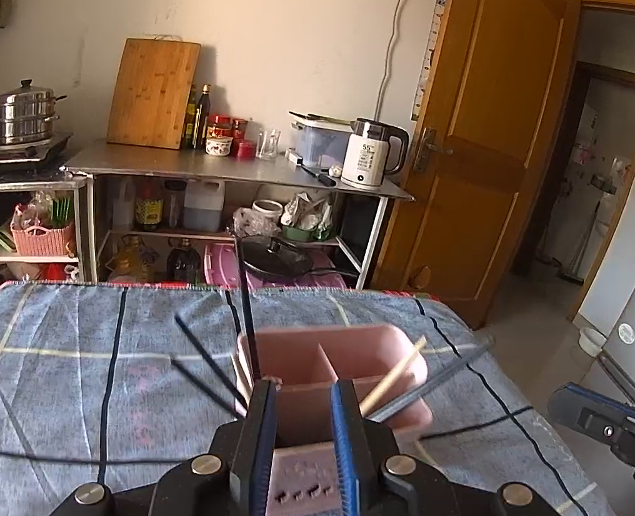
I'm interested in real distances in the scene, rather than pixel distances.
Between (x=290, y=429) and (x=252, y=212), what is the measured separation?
53.30 inches

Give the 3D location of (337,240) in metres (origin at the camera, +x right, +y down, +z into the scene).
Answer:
(0.087, -0.079, 1.705)

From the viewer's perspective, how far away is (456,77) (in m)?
1.316

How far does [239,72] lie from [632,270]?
8.899 feet

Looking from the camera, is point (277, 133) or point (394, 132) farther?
point (277, 133)

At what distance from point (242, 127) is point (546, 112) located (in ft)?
4.597

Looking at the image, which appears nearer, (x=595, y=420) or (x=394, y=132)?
(x=595, y=420)

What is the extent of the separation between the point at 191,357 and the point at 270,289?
0.206m

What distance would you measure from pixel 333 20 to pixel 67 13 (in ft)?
3.641

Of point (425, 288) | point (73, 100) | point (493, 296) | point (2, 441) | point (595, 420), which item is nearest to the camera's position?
point (595, 420)

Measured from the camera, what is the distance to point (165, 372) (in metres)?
0.401

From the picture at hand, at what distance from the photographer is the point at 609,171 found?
3.020 metres

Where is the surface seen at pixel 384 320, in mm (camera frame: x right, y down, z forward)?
(107, 100, 607)

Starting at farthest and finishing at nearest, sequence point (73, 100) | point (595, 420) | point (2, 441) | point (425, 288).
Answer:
point (425, 288)
point (73, 100)
point (2, 441)
point (595, 420)

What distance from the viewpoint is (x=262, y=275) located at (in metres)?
1.366

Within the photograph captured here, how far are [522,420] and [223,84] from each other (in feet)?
4.960

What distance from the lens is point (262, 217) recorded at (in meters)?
1.562

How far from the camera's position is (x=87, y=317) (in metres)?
0.450

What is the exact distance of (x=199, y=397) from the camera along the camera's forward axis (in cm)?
38.1

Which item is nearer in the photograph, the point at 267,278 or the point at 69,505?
the point at 69,505

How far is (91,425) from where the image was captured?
306 mm

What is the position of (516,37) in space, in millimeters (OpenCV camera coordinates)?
(847, -963, 1285)

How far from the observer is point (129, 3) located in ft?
3.751
